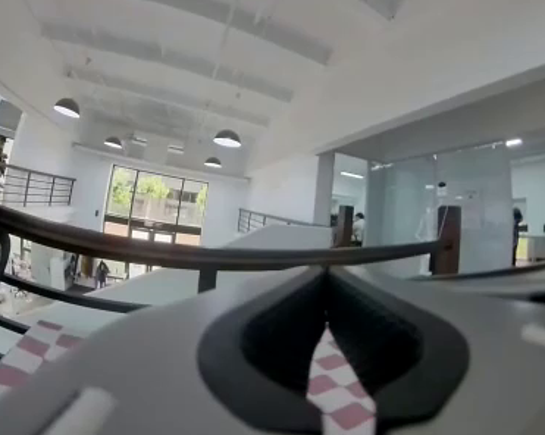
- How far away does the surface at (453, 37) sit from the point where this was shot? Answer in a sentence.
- It's 1.03 m away.
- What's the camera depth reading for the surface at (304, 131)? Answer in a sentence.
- The depth is 3.55 m.
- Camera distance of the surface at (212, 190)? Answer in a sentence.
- I'd say 5.94 m.
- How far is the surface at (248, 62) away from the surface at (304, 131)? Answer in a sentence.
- That's roughly 1.61 m.
